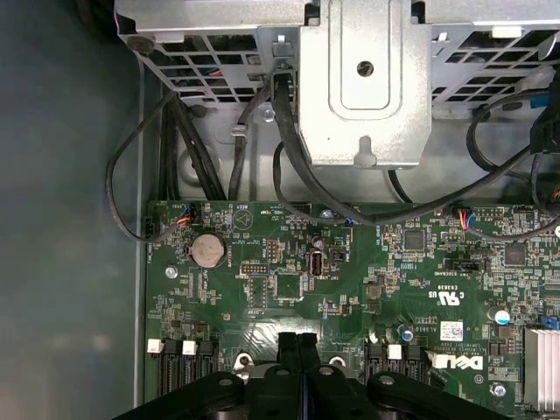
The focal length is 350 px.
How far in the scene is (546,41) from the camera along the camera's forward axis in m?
0.138

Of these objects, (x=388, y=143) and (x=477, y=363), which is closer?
(x=388, y=143)

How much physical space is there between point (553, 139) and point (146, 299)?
0.226 m

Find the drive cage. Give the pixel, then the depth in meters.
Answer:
(362, 78), 0.127 meters

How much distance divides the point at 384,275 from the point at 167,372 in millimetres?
143

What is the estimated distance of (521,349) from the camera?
7.84 inches

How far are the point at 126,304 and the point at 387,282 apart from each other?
15.2 centimetres

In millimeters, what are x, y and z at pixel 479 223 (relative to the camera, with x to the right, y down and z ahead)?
(118, 6, 202)

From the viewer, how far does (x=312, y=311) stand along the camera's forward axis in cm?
20.8

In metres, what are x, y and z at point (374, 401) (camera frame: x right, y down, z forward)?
(0.028, 0.055, 0.101)

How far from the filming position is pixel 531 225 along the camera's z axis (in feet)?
0.657

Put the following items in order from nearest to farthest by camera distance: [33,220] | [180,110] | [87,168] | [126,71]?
[33,220]
[87,168]
[126,71]
[180,110]

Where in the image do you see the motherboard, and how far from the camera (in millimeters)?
(289, 280), 209 millimeters

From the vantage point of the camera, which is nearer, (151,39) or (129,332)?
(151,39)

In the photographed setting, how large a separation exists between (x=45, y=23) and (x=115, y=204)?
0.281 ft

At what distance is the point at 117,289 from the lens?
187 mm

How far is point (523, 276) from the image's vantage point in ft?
0.656

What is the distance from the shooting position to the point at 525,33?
0.133 meters

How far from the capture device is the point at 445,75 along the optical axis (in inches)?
6.78
